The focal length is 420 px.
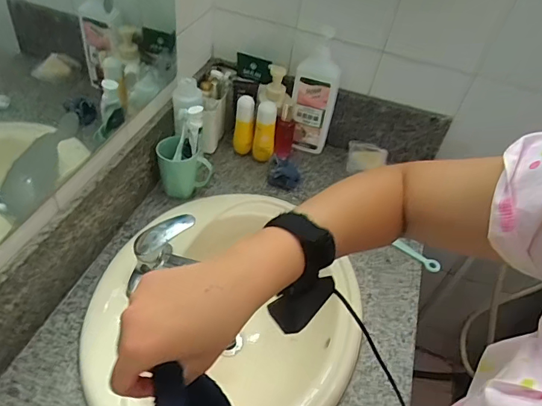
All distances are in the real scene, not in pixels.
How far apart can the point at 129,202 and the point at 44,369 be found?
1.063 feet

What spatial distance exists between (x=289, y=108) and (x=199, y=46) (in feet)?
0.932

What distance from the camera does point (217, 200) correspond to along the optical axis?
0.865m

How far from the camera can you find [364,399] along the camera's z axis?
0.633 meters

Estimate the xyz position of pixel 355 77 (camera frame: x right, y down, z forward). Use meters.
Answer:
(0.191, -0.284, 0.955)

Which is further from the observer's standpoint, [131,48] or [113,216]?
[131,48]

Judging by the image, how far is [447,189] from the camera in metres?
0.368

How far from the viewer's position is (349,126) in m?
1.031

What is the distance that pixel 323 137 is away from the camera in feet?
3.370

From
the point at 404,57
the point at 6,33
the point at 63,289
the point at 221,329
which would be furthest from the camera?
the point at 6,33

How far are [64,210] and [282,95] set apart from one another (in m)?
0.510

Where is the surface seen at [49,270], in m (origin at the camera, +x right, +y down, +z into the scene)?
(-0.344, 0.105, 0.637)

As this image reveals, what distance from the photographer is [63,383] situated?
1.968 ft

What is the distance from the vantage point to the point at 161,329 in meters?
0.290

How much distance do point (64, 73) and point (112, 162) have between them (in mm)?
582

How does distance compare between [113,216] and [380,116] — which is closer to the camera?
[113,216]

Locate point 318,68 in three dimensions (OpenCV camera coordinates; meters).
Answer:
(0.106, -0.300, 0.940)

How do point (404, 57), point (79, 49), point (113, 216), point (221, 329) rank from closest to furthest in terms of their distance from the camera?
point (221, 329) < point (113, 216) < point (404, 57) < point (79, 49)

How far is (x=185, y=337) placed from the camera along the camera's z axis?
293 mm

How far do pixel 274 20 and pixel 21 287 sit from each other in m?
0.713

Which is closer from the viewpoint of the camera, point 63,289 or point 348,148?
point 63,289

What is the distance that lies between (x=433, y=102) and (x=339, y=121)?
241mm

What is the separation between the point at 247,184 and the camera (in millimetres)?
930
